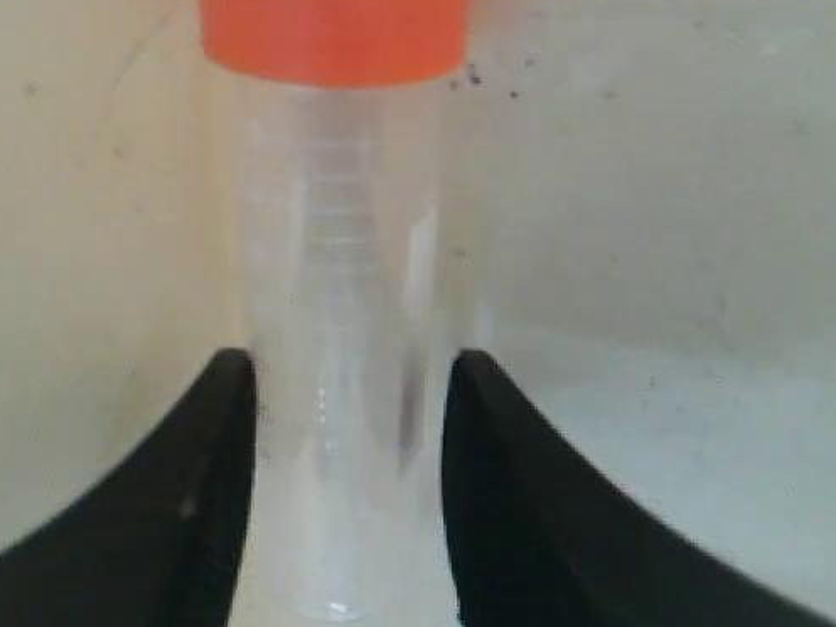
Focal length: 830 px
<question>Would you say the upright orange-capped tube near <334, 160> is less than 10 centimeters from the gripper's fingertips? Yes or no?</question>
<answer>Yes.</answer>
